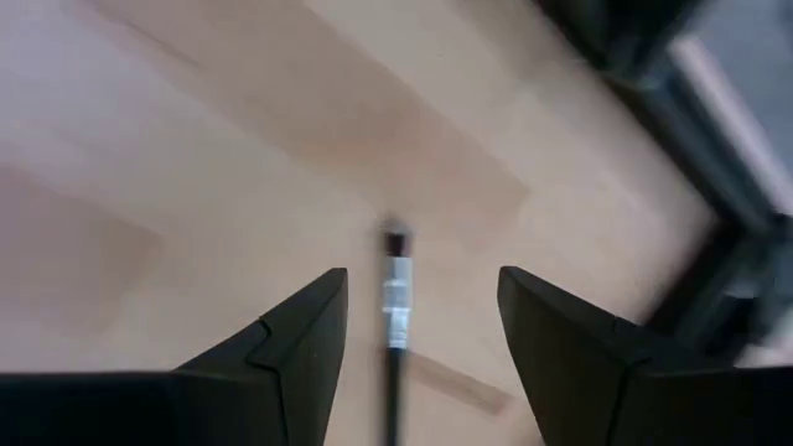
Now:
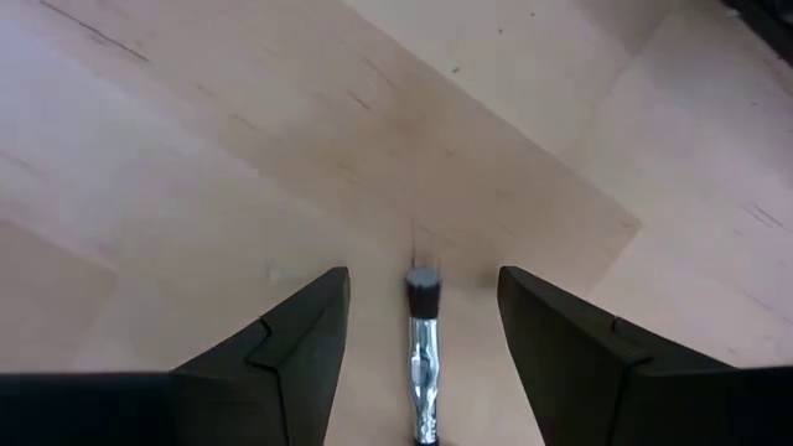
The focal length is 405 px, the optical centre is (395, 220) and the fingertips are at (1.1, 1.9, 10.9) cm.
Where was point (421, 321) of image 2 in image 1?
[397, 258]
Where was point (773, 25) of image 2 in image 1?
[596, 71]
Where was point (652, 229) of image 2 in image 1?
[537, 194]
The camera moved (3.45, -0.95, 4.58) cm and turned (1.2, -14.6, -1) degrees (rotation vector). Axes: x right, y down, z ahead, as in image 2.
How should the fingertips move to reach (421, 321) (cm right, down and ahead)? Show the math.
Same point in image 1: (397, 258)
Lens distortion: small
Without the rotation = (397, 258) rotated by (-1.2, 14.6, 1) degrees = (502, 269)
Shift in x = 502 - 421 = 81 px
Pixels from centre = 502 - 395 = 107 px
Depth = (focal length · move right - pixels from centre · move ahead) / shift = (405 · 3.45 - 107 · 4.58) / 81 = (1397.25 - 490.06) / 81 = 907.19 / 81 = 11.2 cm
Right of the camera = (x - centre x) · depth / focal length = (421 - 395) · 11.2 / 405 = 0.7 cm
Down from the camera = (y - centre y) · depth / focal length = (321 - 220) · 11.2 / 405 = 2.8 cm
Offset = (right, down, depth) - fingertips = (0.7, 2.8, 11.2) - (1.1, 1.9, 10.9) = (-0.4, 0.9, 0.3) cm
Would the fingertips close on that exact spot? yes
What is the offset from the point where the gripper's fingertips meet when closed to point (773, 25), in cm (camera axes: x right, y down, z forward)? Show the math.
Same point in image 1: (596, 71)
Lens distortion: small
Without the rotation = (596, 71) rotated by (-1.2, 14.6, 1) degrees = (748, 59)
Shift in y = 59 - 25 = 34 px
Pixels from centre = 59 - 220 = -161 px
Depth = (focal length · move down - pixels from centre · move ahead) / shift = (405 · (-0.95) - (-161) · 4.58) / 34 = (-384.75 - (-737.38)) / 34 = 352.63 / 34 = 10.4 cm
Right of the camera = (x - centre x) · depth / focal length = (773 - 395) · 10.4 / 405 = 9.7 cm
Down from the camera = (y - centre y) · depth / focal length = (25 - 220) · 10.4 / 405 = -5.0 cm
Offset = (right, down, depth) - fingertips = (9.7, -5.0, 10.4) - (1.1, 1.9, 10.9) = (8.6, -6.9, -0.5) cm
Would the fingertips close on that exact spot? no
